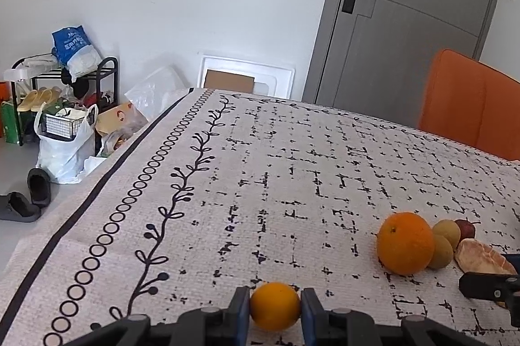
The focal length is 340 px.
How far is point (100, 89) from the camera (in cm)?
140.2
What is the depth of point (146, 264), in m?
0.184
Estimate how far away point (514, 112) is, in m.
0.734
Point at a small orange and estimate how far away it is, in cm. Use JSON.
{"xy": [406, 242], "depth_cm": 20.5}
